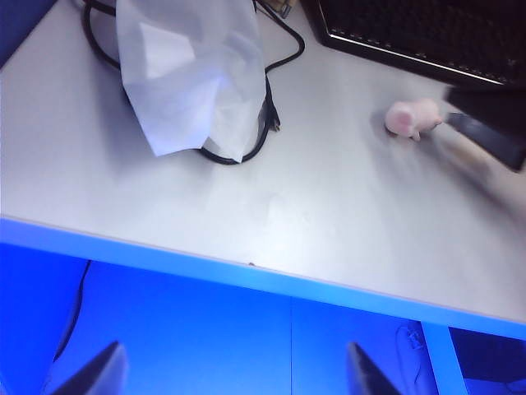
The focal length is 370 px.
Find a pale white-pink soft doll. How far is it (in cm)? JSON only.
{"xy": [408, 118], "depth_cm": 35.0}
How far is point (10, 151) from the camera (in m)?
0.204
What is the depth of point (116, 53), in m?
0.284
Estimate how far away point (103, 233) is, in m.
0.197
